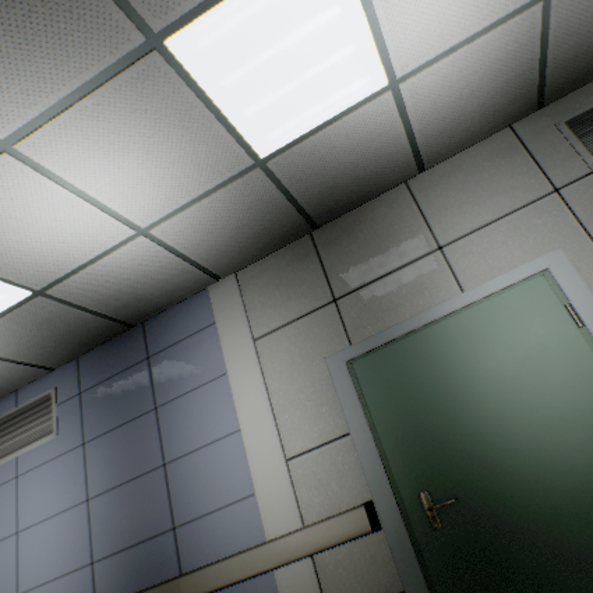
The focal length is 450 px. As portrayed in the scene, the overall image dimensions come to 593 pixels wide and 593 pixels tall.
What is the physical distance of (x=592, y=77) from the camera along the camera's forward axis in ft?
10.4

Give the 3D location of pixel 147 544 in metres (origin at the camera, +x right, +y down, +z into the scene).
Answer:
(-1.14, 1.93, 3.61)

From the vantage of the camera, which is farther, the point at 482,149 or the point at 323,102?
the point at 482,149

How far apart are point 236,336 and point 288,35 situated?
2.33 meters

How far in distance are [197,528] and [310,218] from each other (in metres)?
2.57

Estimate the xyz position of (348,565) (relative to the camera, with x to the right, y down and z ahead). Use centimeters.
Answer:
(35, 175, 291)

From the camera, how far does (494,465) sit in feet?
8.88

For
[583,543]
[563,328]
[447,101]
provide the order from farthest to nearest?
1. [447,101]
2. [563,328]
3. [583,543]

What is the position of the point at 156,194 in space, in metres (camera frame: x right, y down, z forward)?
(-0.91, -0.68, 3.05)

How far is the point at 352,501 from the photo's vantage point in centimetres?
303

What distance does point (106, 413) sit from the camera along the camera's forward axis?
4231 millimetres

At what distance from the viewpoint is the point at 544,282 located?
9.55ft

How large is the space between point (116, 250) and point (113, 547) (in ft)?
7.79

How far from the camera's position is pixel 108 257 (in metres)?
3.45

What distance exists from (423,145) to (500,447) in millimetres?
2206

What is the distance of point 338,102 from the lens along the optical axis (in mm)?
2779

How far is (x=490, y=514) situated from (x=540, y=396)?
2.56 feet

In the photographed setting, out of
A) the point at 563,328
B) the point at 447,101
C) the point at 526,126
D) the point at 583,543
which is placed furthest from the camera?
the point at 526,126

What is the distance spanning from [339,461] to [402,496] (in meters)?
0.49

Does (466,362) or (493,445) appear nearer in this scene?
(493,445)

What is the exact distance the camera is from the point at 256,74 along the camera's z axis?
8.13ft

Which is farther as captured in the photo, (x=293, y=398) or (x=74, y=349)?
(x=74, y=349)

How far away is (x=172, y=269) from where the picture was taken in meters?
3.80
